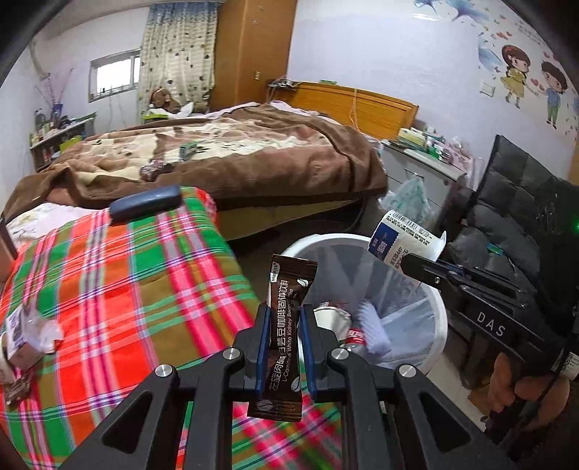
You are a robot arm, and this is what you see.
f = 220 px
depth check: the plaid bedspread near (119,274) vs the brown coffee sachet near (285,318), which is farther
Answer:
The plaid bedspread is more distant.
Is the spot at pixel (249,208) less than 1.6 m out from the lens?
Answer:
Yes.
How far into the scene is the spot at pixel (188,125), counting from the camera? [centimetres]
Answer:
I'd say 125.9 cm.
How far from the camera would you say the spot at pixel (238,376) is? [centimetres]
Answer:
6.8 cm from the camera.
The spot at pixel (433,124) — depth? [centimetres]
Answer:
94.5 cm.
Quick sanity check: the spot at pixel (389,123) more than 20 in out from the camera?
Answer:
Yes.
